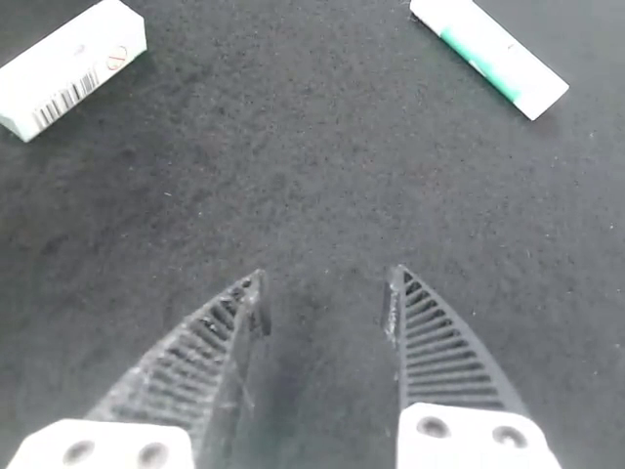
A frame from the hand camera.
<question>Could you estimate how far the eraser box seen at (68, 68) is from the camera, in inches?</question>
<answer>5.8</answer>
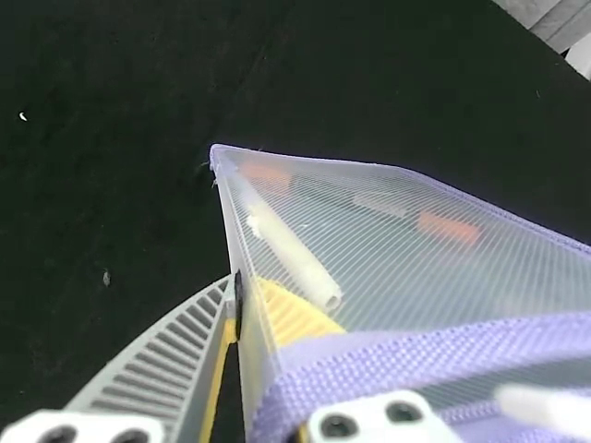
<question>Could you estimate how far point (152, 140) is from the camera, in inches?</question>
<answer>10.0</answer>
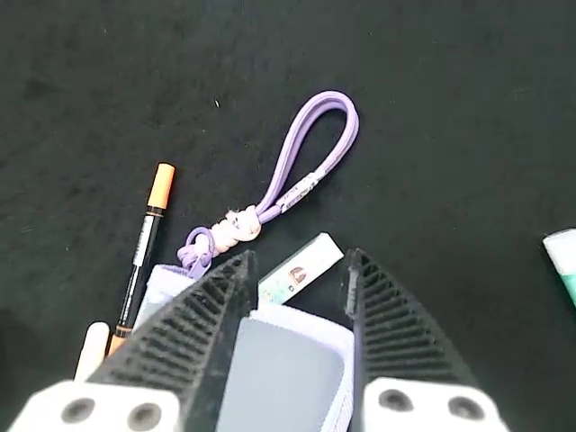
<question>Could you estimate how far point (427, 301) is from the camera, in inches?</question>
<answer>9.4</answer>
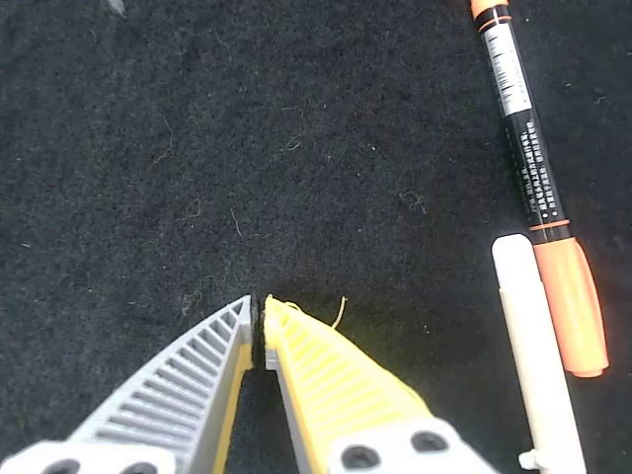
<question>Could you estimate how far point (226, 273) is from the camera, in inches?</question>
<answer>5.6</answer>
